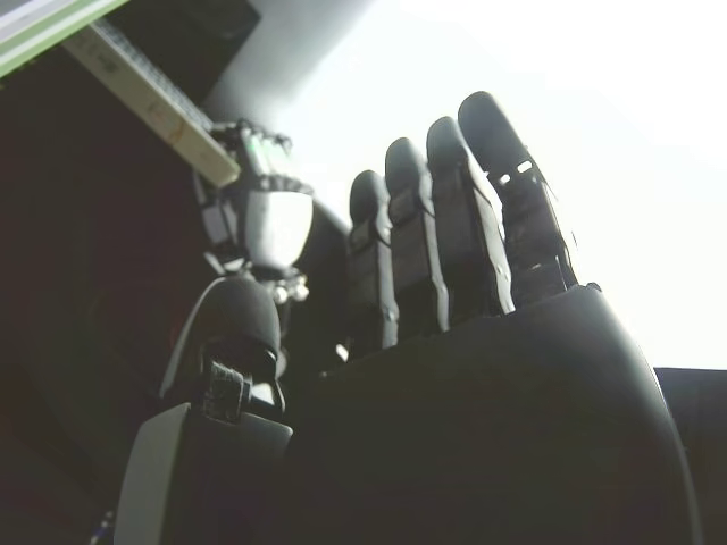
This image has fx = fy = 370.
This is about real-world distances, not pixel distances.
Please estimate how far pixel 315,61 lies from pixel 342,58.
4.1 cm.
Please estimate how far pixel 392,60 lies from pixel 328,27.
8.6 cm.
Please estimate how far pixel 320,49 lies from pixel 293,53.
4.2 cm.
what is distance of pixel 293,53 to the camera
48.7 cm.
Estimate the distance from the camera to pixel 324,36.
45.8 cm.
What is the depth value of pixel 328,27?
44.9 cm.
